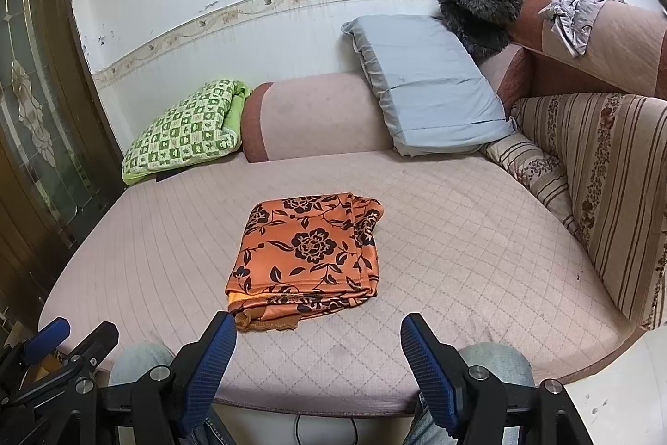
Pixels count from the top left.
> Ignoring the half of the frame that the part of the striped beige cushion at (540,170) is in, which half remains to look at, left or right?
left
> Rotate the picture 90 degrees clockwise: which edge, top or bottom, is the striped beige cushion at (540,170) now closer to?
bottom
